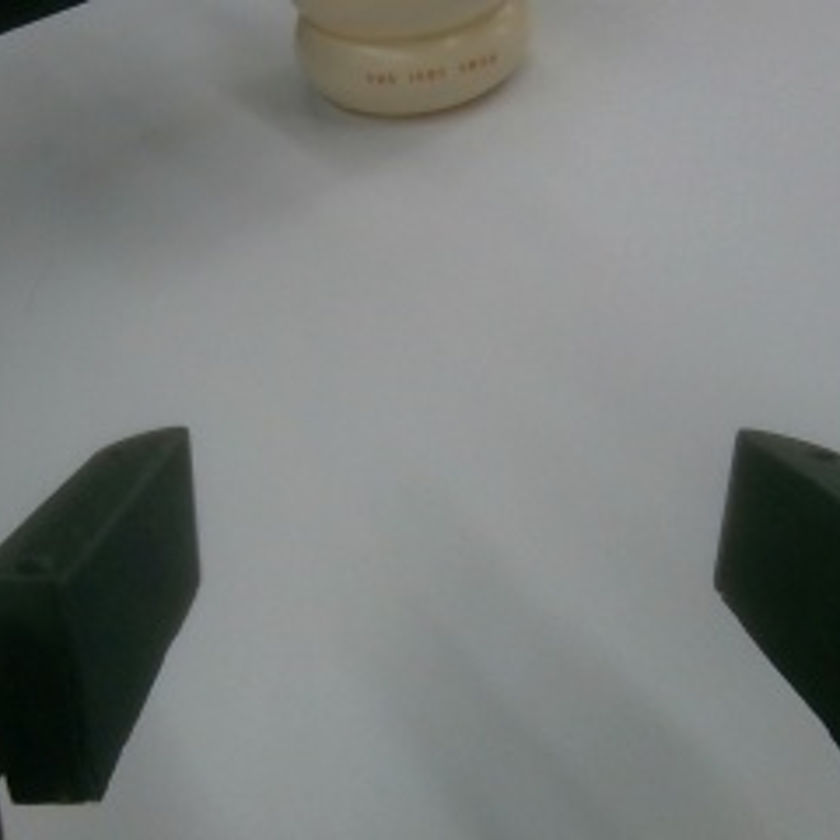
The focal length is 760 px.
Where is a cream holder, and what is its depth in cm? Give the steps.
Position in the image: (400, 57)
Endpoints: (299, 57), (523, 57)
Size in the image = 523 − 299 = 224 px
Physical size ≈ 9.4 cm
Depth = focal length × physical size / size in the image = 760 × 9.4 / 224 = 31.9 cm
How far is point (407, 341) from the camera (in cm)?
23.9
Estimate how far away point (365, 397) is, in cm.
22.7
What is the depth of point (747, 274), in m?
0.238
